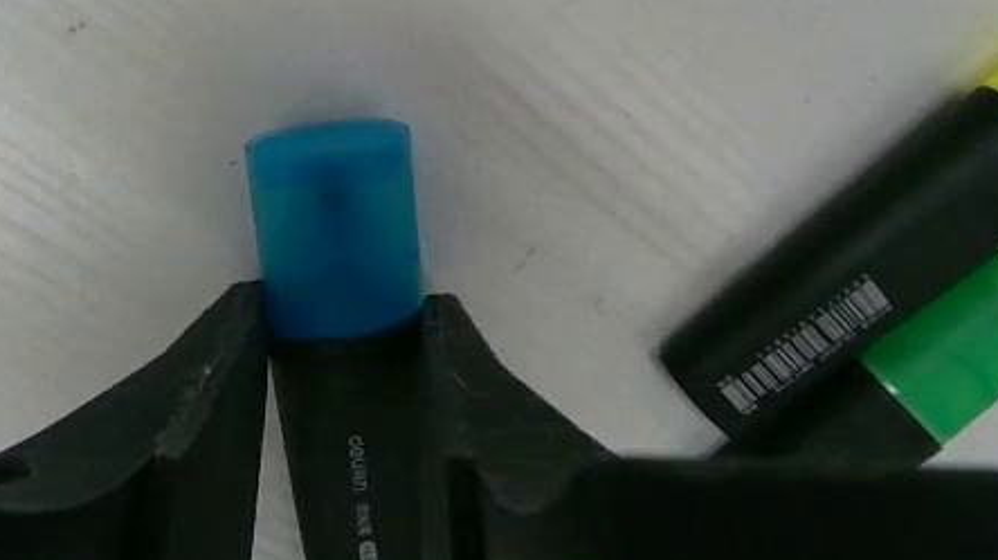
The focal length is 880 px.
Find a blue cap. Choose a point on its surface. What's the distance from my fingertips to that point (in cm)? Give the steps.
Where the fingertips would meet: at (340, 307), depth: about 14.9 cm
Blue cap: at (333, 203), depth: about 13.1 cm
Ahead = object depth - fingertip depth = 13.1 - 14.9 = -1.8 cm
Right of the fingertips: about 0.0 cm
Down from the fingertips: about -1.7 cm
Total distance = sqrt(ahead^2 + right^2 + down^2) = sqrt((-1.8)^2 + 0.0^2 + (-1.7)^2) = 2.5 cm
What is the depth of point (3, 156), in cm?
14.2
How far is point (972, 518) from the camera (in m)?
0.033
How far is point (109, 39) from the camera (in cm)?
13.8
